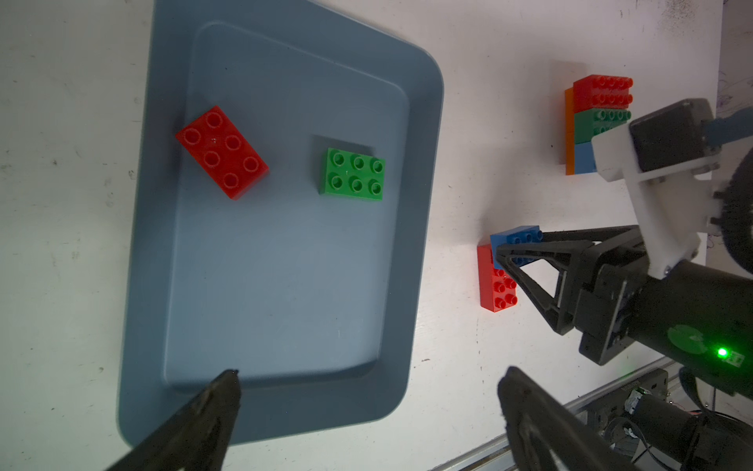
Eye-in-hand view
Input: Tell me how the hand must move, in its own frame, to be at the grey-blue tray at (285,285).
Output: Measured from the fingertips in the tool frame, the grey-blue tray at (285,285) lies 7.0 cm left, 4.4 cm down and 10.9 cm forward.
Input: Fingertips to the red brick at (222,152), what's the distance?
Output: The distance from the fingertips to the red brick at (222,152) is 15.8 cm.
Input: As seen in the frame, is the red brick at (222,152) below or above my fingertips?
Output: In the frame, the red brick at (222,152) is above the fingertips.
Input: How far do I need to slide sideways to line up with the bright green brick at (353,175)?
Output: The side-to-side move that centers the gripper on the bright green brick at (353,175) is 1.4 cm left.
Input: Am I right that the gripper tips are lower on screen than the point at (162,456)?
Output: No.
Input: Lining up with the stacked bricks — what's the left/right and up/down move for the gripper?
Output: To line the gripper up with the stacked bricks, it should move 23.7 cm right and 5.4 cm up.
